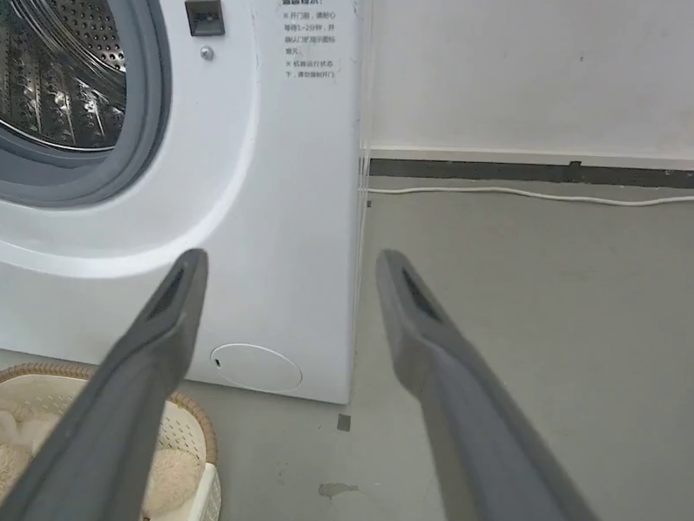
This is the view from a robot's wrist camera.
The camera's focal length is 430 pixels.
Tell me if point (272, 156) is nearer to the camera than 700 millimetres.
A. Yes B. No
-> A.
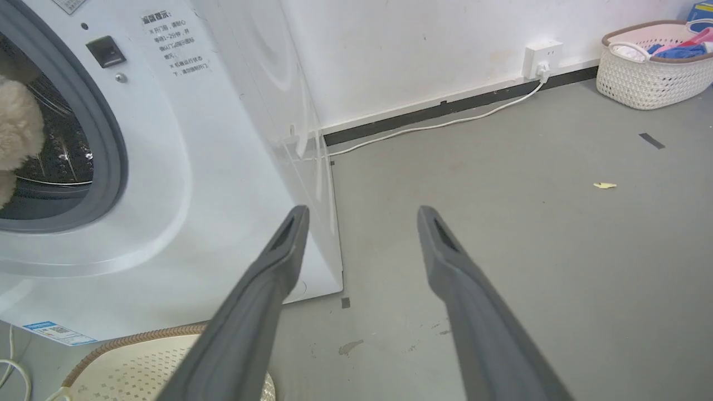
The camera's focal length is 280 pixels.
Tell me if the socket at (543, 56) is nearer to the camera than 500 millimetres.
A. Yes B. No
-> B.
